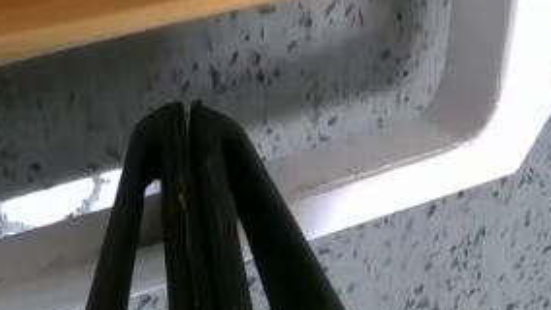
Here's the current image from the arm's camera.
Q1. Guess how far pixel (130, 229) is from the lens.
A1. 9.2 cm

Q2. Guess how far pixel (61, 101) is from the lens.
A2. 12.7 cm

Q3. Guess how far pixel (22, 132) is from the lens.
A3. 12.5 cm

